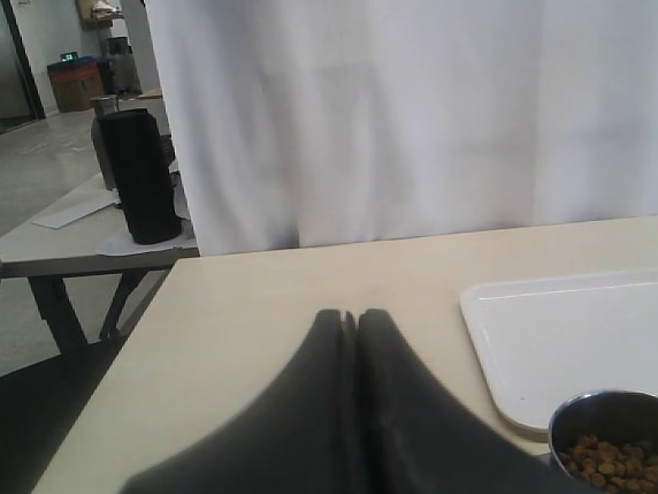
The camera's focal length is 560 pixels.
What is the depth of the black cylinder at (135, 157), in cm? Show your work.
True span ≈ 19.9 cm
Edge pixels: (124, 111), (157, 241)
Span in the image = √((157 - 124)² + (241 - 111)²) = 134 px
Distance from the camera = focal length · true span / span in the image = 560 · 19.9 / 134 = 83.2 cm
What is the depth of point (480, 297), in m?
0.60
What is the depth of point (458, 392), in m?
0.47
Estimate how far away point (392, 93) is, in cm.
67.6
